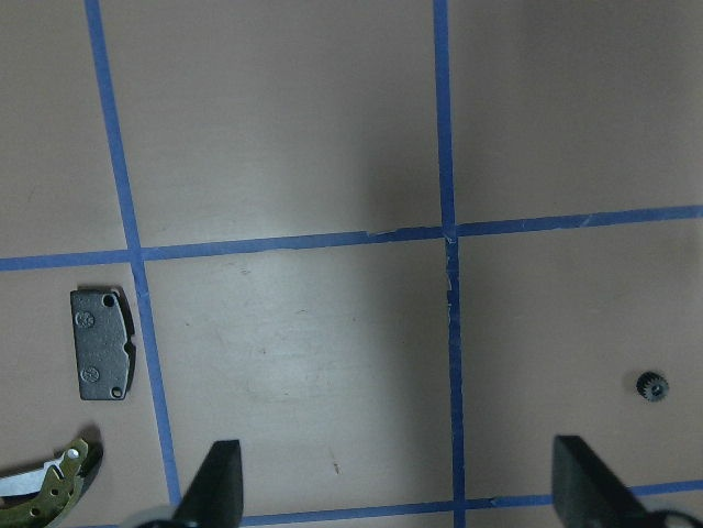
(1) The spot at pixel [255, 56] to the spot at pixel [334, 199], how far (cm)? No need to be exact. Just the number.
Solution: 11
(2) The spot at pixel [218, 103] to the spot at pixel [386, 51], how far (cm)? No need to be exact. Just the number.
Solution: 13
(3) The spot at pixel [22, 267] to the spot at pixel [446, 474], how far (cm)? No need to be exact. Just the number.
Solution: 38
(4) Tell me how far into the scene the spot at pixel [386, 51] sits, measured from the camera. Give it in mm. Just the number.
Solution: 360
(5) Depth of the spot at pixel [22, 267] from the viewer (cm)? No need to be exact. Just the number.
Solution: 39
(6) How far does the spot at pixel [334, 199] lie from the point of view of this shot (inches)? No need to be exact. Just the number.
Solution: 15
